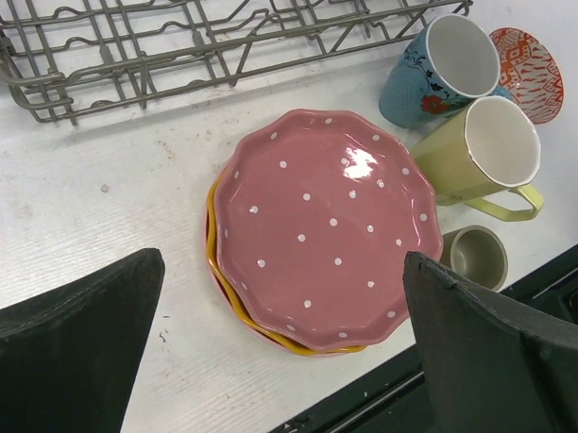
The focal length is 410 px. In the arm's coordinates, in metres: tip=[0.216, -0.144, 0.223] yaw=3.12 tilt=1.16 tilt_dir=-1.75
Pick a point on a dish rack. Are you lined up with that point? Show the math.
Dish rack: at (93, 45)
Spot straight below the gripper: (203, 289)
Offset right in the image ≈ -0.109 m
Offset up in the image ≈ 0.206 m
Image right, in the arm's axes = (cos(yaw), sin(yaw)) = (cos(3.12), sin(3.12)) = (-1.000, 0.022)
Image up, in the arm's axes = (-sin(yaw), cos(yaw)) = (-0.022, -1.000)
Move = offset right · image right + offset up · image up = -0.109 · (-1.000, 0.022) + 0.206 · (-0.022, -1.000) = (0.104, -0.208) m
New position = tip + move = (0.216, -0.144) + (0.104, -0.208) = (0.320, -0.352) m
Distance to move = √(0.104² + (-0.208)²) = 0.233 m
Lined up (within 0.02 m)? 0.233 ≥ 0.02, so no
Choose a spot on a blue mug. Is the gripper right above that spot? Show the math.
Blue mug: at (419, 92)
Spot straight below the gripper: (203, 289)
Offset right in the image ≈ 0.172 m
Offset up in the image ≈ 0.179 m
Image right, in the arm's axes = (cos(yaw), sin(yaw)) = (cos(3.12), sin(3.12)) = (-1.000, 0.022)
Image up, in the arm's axes = (-sin(yaw), cos(yaw)) = (-0.022, -1.000)
Move = offset right · image right + offset up · image up = 0.172 · (-1.000, 0.022) + 0.179 · (-0.022, -1.000) = (-0.176, -0.175) m
New position = tip + move = (0.216, -0.144) + (-0.176, -0.175) = (0.040, -0.319) m
Distance to move = √((-0.176)² + (-0.175)²) = 0.248 m
Lined up (within 0.02 m)? 0.248 ≥ 0.02, so no
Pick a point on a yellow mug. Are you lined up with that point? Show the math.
Yellow mug: at (458, 159)
Spot straight below the gripper: (203, 289)
Offset right in the image ≈ 0.188 m
Offset up in the image ≈ 0.106 m
Image right, in the arm's axes = (cos(yaw), sin(yaw)) = (cos(3.12), sin(3.12)) = (-1.000, 0.022)
Image up, in the arm's axes = (-sin(yaw), cos(yaw)) = (-0.022, -1.000)
Move = offset right · image right + offset up · image up = 0.188 · (-1.000, 0.022) + 0.106 · (-0.022, -1.000) = (-0.190, -0.102) m
New position = tip + move = (0.216, -0.144) + (-0.190, -0.102) = (0.026, -0.246) m
Distance to move = √((-0.190)² + (-0.102)²) = 0.216 m
Lined up (within 0.02 m)? 0.216 ≥ 0.02, so no
